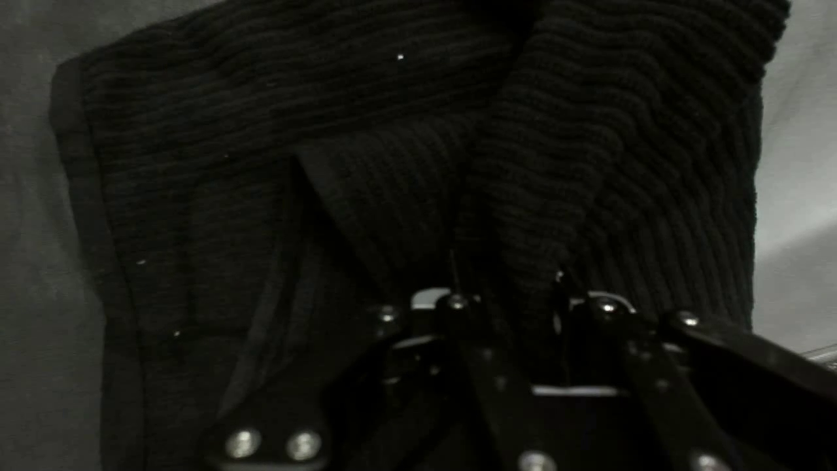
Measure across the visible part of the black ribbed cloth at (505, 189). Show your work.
True size ≈ 26.7 cm
Edge pixels: (84, 253), (759, 151)
Size in the image = √((759 − 84)² + (253 − 151)²) = 683 px
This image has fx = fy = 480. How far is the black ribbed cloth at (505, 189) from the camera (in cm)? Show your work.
Distance = focal length × true size ÷ size in the image = 480 × 26.7 ÷ 683 = 18.8 cm
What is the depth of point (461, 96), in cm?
18.7
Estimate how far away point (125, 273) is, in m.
0.21
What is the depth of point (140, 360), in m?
0.21
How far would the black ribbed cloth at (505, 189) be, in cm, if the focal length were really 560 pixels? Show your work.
Distance = focal length × true size ÷ size in the image = 560 × 26.7 ÷ 683 = 21.9 cm
